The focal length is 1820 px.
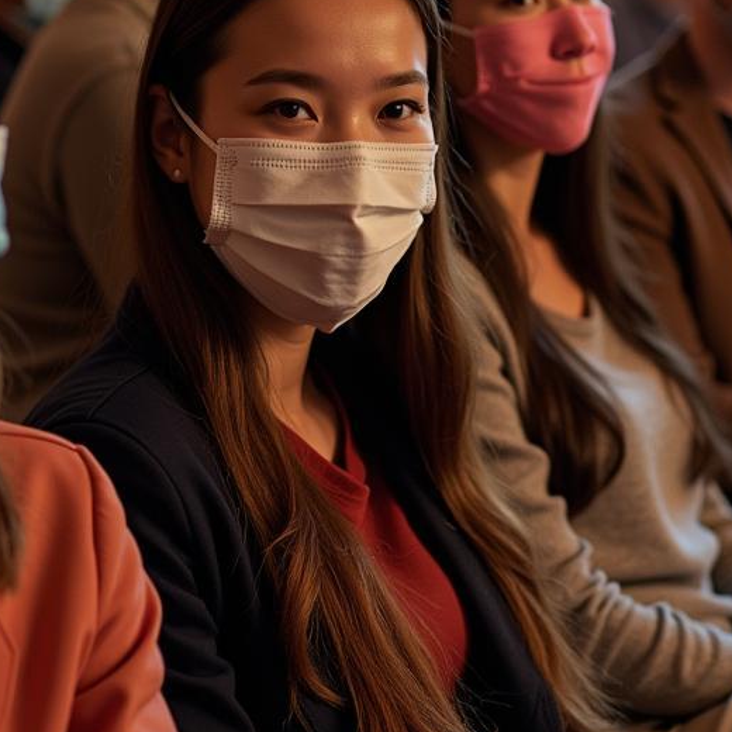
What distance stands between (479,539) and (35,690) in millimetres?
550

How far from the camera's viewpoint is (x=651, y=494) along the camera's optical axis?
2055mm

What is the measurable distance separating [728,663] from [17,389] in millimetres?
1007

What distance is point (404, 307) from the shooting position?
171 cm

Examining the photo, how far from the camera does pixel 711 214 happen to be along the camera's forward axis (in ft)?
8.64

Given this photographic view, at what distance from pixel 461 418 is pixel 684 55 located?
1.35 m

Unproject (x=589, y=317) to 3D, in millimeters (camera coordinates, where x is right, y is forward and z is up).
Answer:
(260, 2134, 57)

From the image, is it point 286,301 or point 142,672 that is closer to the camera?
point 142,672

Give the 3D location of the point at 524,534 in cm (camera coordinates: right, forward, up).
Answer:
(15, 171, -16)

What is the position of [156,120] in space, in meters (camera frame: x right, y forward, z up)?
(-0.18, 1.58, 0.21)

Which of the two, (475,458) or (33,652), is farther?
(475,458)

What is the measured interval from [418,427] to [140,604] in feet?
1.52

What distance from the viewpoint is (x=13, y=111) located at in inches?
98.2

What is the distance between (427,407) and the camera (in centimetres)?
169

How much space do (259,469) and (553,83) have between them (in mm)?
755

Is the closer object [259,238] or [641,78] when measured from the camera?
[259,238]

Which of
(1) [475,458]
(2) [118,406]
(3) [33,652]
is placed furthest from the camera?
(1) [475,458]

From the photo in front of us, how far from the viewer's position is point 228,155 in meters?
1.52

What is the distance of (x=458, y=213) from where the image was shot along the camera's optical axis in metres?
1.92

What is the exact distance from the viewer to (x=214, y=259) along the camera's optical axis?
158cm

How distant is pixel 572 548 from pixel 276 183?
0.59 meters

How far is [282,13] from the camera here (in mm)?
1515

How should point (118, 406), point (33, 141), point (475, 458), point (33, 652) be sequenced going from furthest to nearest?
1. point (33, 141)
2. point (475, 458)
3. point (118, 406)
4. point (33, 652)
